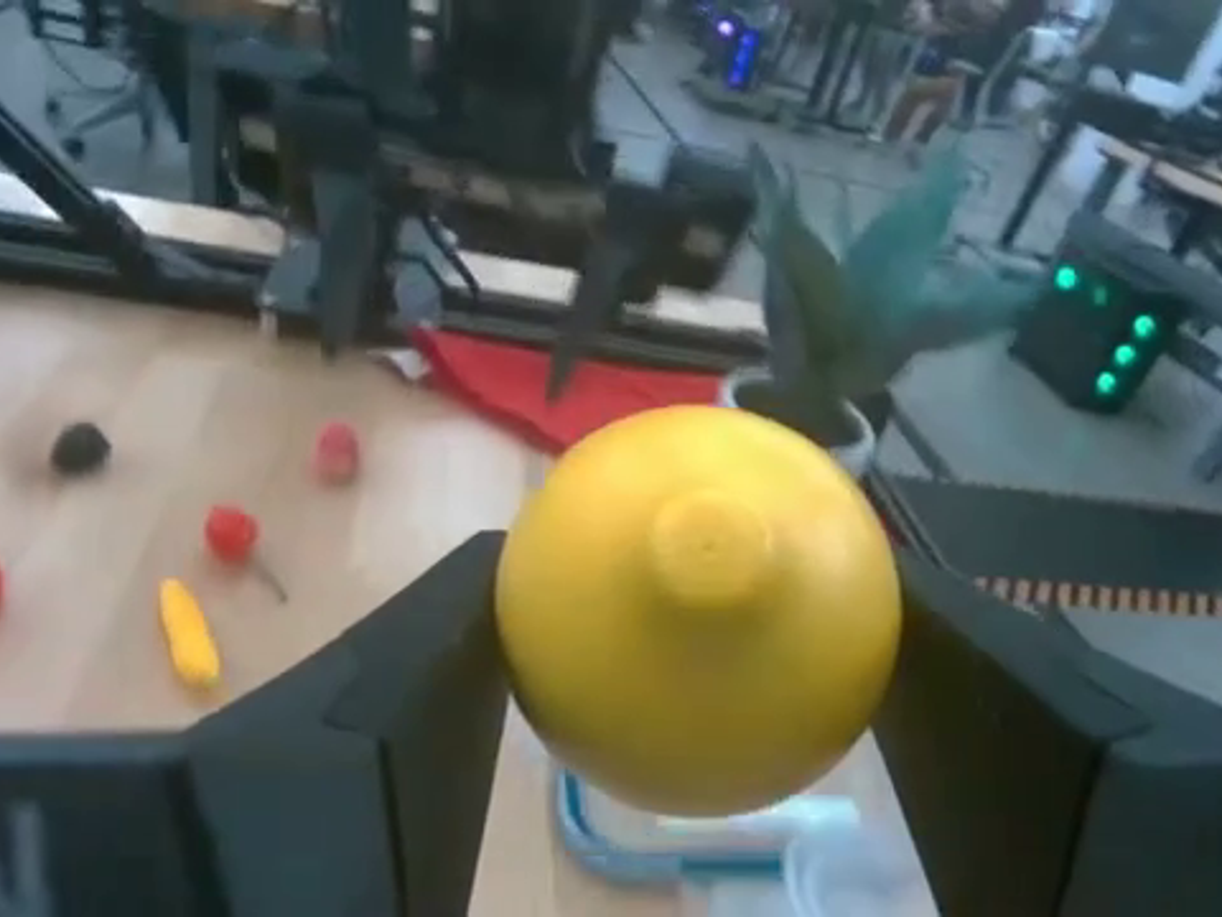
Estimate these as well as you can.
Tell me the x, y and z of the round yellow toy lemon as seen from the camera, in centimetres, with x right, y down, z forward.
[0.9, 1.2, 7.6]
